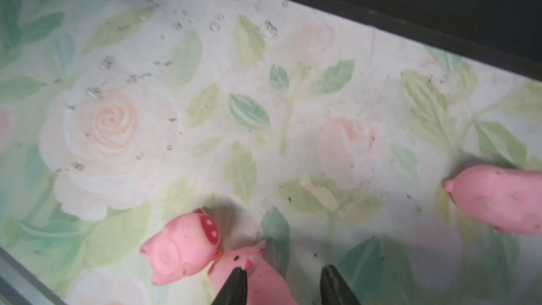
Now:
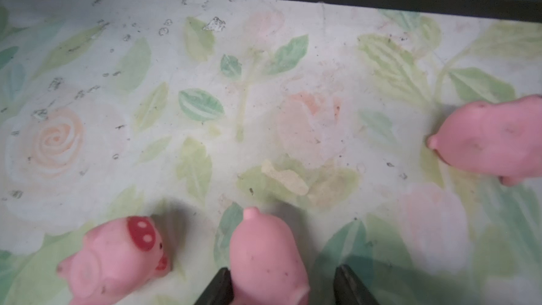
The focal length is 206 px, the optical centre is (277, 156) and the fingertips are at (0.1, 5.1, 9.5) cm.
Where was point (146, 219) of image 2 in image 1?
[209, 216]
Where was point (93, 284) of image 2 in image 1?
[174, 266]
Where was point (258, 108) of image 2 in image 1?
[301, 125]
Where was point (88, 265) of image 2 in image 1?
[167, 250]
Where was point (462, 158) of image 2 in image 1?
[470, 208]
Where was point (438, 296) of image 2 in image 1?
[427, 304]
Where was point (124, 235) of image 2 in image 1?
[200, 232]
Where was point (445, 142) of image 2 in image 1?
[459, 191]
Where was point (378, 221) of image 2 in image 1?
[391, 242]
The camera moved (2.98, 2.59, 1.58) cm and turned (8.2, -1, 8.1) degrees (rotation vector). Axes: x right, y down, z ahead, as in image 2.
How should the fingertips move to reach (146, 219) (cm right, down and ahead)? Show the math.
In image 1: (209, 216)
Lens distortion: small
Without the rotation = (209, 216) rotated by (-8.2, 1, -8.1) degrees = (221, 259)
Disparity in x = 221 - 146 = 75 px
Pixels from centre = 221 - 277 = -56 px
Depth = (focal length * move right - pixels from centre * move ahead) / disparity = (206 * 2.98 - (-56) * 1.58) / 75 = (613.88 - (-88.48)) / 75 = 702.36 / 75 = 9.4 cm
Right of the camera ~ -6.0 cm
Down from the camera ~ 2.7 cm
Offset = (right, down, depth) - fingertips = (-6.0, 2.7, 9.4) - (0.1, 5.1, 9.5) = (-6.1, -2.4, -0.1) cm
Would the fingertips close on that exact spot? no
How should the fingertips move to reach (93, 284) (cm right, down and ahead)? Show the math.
In image 1: (174, 266)
Lens distortion: small
Without the rotation = (174, 266) rotated by (-8.2, 1, -8.1) degrees = (189, 321)
Disparity in x = 189 - 93 = 96 px
Pixels from centre = 189 - 277 = -88 px
Depth = (focal length * move right - pixels from centre * move ahead) / disparity = (206 * 2.98 - (-88) * 1.58) / 96 = (613.88 - (-139.04)) / 96 = 752.92 / 96 = 7.8 cm
Right of the camera ~ -7.1 cm
Down from the camera ~ 4.5 cm
Offset = (right, down, depth) - fingertips = (-7.1, 4.5, 7.8) - (0.1, 5.1, 9.5) = (-7.2, -0.6, -1.7) cm
Would the fingertips close on that exact spot? no
